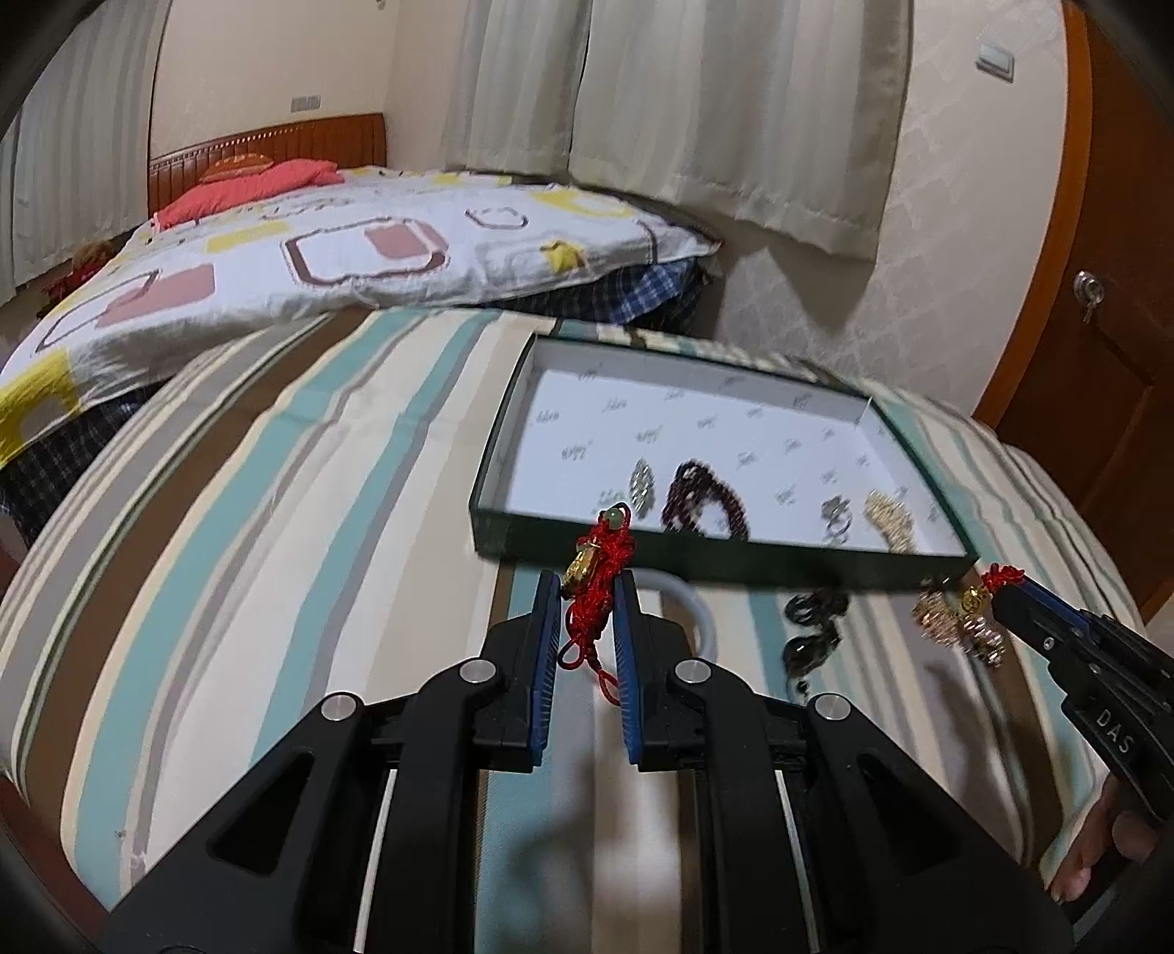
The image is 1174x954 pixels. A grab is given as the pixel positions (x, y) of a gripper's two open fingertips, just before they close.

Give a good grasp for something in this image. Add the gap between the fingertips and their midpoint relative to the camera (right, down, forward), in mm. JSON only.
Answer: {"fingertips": [[828, 496], [837, 534]], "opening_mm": 39, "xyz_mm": [171, 29, 282]}

